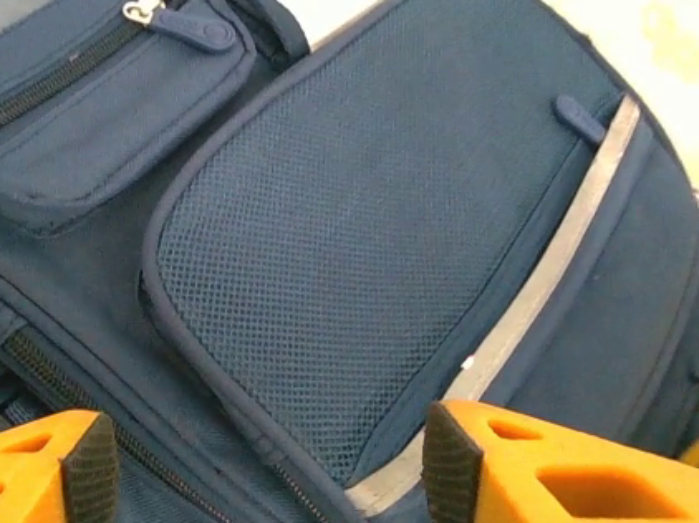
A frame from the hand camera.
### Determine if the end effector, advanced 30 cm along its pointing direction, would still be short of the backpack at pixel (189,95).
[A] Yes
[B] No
B

